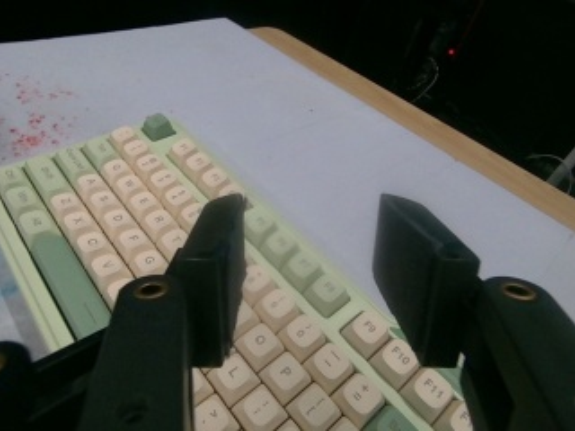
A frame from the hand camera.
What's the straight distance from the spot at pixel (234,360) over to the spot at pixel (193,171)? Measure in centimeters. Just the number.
13
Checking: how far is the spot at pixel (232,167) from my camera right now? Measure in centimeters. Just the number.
33
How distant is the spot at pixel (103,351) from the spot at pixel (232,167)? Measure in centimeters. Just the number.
28
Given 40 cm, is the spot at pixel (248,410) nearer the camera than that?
Yep
